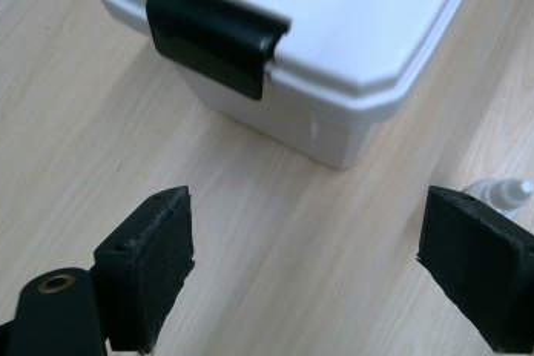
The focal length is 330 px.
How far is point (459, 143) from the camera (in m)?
0.267
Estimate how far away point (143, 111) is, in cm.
31.1
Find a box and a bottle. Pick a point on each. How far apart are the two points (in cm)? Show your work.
Box: pixel (352, 46), depth ~ 13.7 cm
Bottle: pixel (501, 194), depth ~ 18.3 cm
Gap in the image plane ~ 11.2 cm
Depth gap = 18.3 - 13.7 = 4.6 cm
Distance = sqrt(gap in the image plane**2 + depth gap**2) = sqrt(11.2**2 + 4.6**2) = 12.1 cm
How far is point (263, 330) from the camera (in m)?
0.248
